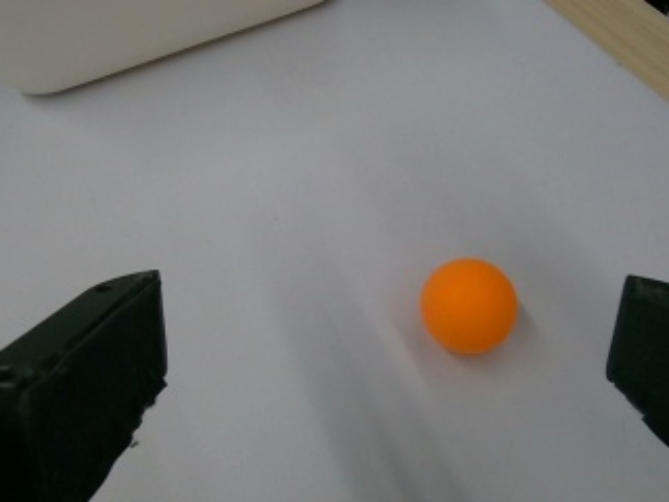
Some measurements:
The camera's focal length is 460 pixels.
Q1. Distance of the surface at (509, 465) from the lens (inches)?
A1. From the lens, the surface at (509, 465) is about 7.1 inches away.

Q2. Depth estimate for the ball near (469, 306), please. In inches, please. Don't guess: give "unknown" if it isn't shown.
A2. Relative to the camera, the ball near (469, 306) sits at a depth of 7.1 inches.

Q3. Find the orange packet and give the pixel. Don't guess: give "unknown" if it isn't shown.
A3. unknown

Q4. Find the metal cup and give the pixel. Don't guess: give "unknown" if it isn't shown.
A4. unknown

